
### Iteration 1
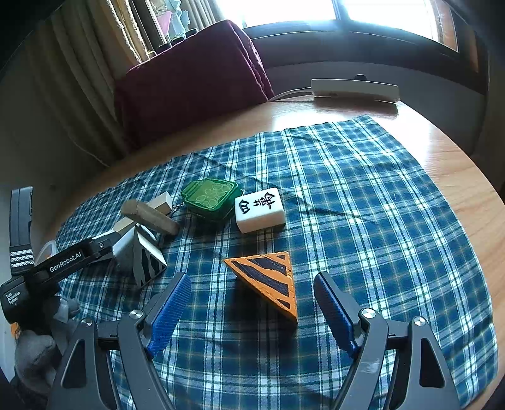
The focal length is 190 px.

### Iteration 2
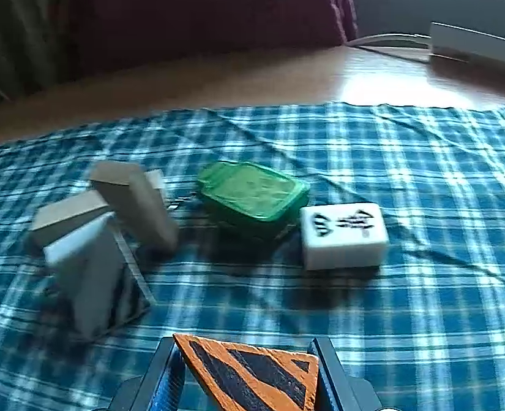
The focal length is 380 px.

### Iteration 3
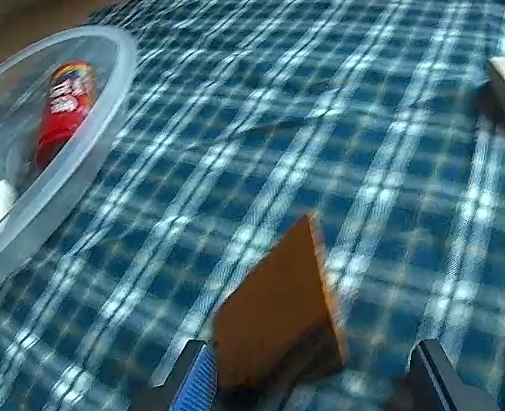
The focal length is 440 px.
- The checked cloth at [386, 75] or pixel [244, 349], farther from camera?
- the checked cloth at [386, 75]
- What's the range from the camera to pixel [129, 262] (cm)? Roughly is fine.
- 18 cm
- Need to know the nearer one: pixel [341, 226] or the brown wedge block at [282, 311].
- the brown wedge block at [282, 311]
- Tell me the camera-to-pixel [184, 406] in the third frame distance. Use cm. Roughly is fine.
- 9 cm
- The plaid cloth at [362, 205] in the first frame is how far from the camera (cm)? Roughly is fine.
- 15 cm
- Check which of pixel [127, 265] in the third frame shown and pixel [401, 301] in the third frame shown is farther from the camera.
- pixel [127, 265] in the third frame shown
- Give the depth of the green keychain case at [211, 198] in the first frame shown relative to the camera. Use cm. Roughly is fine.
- 18 cm
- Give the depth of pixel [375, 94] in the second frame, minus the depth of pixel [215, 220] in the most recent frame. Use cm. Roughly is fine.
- 15 cm
